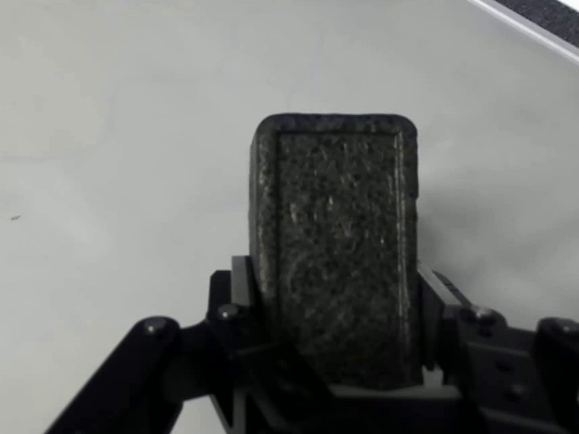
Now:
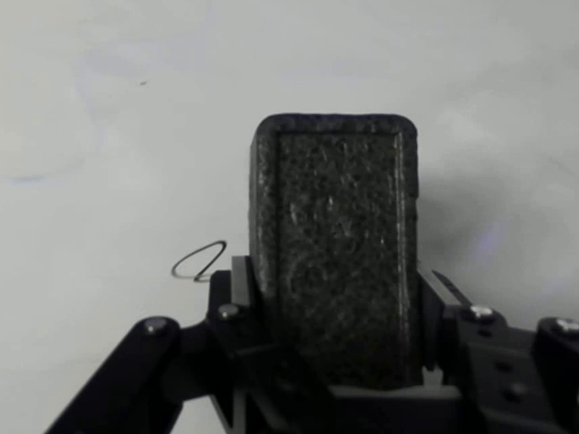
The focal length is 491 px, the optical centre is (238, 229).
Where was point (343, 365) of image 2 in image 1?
moved
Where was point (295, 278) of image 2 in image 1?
moved
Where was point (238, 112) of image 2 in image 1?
[123, 256]
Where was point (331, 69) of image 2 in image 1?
[238, 200]
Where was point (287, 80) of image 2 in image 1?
[185, 214]
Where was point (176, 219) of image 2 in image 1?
[19, 411]
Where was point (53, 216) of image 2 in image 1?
out of view
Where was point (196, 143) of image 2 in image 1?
[63, 299]
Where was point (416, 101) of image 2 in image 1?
hidden
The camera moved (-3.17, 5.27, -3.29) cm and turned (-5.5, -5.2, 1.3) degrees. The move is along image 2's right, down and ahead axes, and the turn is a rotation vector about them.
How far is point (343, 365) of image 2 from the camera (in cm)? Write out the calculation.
Match in image 1: it moved, so can't triangulate
Depth ≈ 14.1 cm
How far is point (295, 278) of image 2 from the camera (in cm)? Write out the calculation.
Match in image 1: it moved, so can't triangulate
Depth ≈ 14.3 cm
